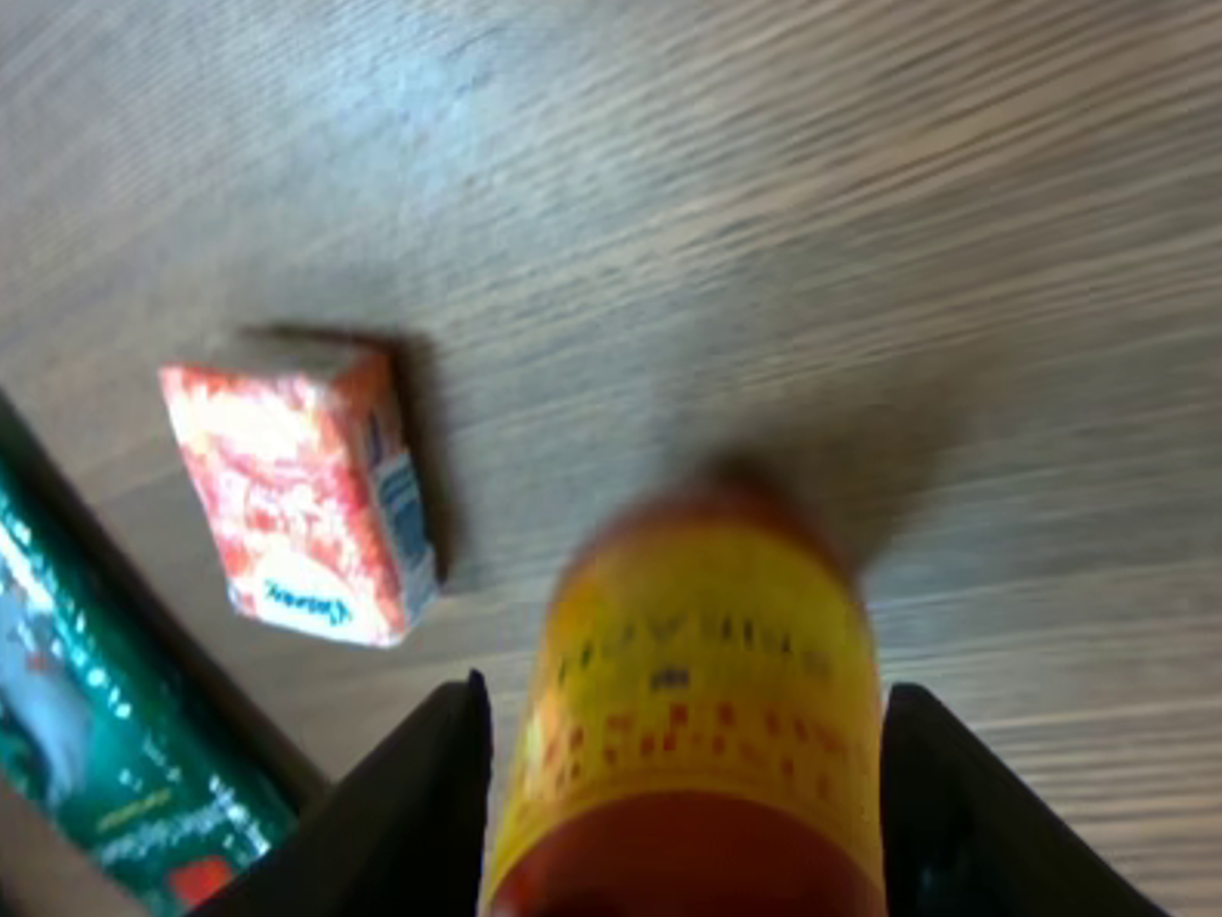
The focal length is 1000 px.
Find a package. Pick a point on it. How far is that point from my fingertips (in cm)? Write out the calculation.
Where the fingertips would meet: at (682, 732), depth: about 9.5 cm
Package: at (285, 412), depth: about 22.8 cm
Forward = object depth - fingertip depth = 22.8 - 9.5 = 13.3 cm
Right of the fingertips: about -9.1 cm
Down from the fingertips: about -2.4 cm
Straight-line distance = sqrt(forward^2 + right^2 + down^2) = sqrt(13.3^2 + (-9.1)^2 + (-2.4)^2) = 16.3 cm
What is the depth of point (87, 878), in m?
0.420
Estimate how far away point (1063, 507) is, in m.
0.198
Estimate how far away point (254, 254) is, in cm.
24.7
